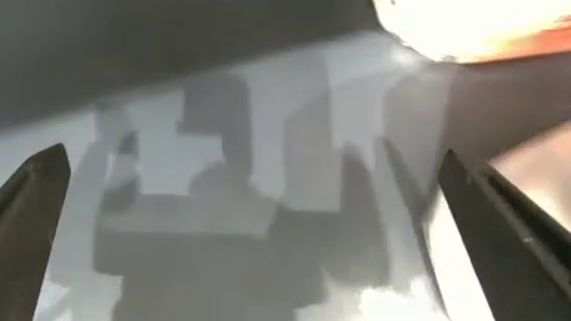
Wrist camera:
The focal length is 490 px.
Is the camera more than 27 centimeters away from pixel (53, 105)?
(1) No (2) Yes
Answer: (1)
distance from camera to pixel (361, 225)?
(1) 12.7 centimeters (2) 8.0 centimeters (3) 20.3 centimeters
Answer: (3)
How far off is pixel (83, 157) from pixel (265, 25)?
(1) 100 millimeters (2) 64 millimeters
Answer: (1)
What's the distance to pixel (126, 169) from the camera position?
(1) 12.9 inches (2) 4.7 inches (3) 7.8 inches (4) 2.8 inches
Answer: (3)
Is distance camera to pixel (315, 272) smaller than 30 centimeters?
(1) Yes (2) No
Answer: (1)
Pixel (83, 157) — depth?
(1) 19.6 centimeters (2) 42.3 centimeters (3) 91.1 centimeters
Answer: (1)
